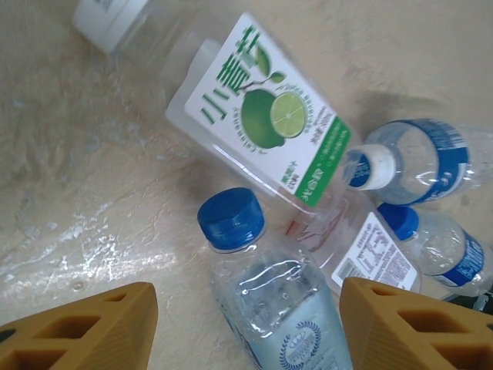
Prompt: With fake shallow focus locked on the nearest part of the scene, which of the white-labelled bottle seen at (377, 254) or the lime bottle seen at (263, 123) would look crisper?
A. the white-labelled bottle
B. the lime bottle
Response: B

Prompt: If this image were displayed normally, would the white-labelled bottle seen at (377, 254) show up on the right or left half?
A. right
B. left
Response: A

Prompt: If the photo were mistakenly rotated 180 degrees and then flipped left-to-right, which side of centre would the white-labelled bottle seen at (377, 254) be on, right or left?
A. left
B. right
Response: B

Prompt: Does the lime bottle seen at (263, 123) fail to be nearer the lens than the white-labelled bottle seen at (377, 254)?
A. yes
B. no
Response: B

